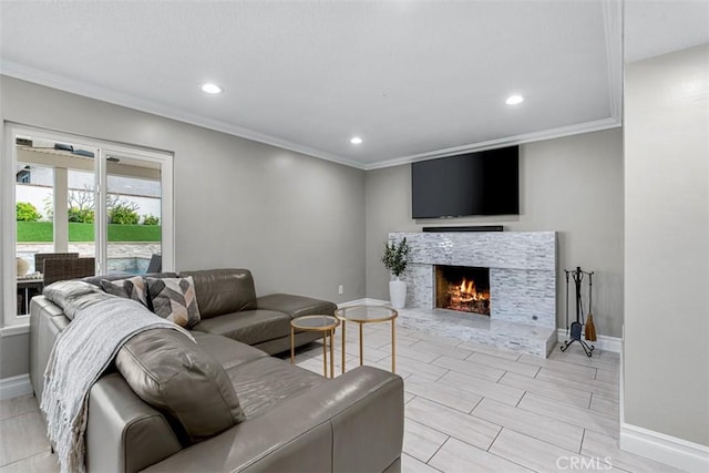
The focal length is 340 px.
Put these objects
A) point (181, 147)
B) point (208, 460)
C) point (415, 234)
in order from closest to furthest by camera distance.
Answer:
point (208, 460) → point (181, 147) → point (415, 234)

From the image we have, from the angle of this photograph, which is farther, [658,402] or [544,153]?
[544,153]

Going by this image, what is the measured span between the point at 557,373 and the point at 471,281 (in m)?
1.84

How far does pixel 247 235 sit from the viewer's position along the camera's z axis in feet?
13.3

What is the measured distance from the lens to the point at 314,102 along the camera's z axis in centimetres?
318

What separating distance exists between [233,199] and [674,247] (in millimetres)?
3816

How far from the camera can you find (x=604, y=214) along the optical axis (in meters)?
3.69

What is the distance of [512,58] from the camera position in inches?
93.4

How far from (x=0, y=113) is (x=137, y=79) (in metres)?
0.97

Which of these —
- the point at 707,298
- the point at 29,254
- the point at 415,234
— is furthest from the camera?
the point at 415,234

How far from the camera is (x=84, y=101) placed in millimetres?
2859

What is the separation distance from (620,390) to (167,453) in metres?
3.11

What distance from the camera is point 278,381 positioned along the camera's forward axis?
1828 mm

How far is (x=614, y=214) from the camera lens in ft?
11.9

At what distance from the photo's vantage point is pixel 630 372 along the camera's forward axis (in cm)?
197

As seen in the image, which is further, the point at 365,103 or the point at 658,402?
the point at 365,103

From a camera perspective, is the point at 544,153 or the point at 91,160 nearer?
the point at 91,160

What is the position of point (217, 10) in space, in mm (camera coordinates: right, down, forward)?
(-767, -1266, 1882)

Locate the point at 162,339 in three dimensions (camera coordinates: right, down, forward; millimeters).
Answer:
(-644, 345, 1126)

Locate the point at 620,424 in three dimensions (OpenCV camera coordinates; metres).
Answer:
(1.60, 1.13, 2.01)

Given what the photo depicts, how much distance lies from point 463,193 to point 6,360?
193 inches

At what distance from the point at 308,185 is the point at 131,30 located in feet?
9.50

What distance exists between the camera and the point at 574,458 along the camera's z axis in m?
1.88
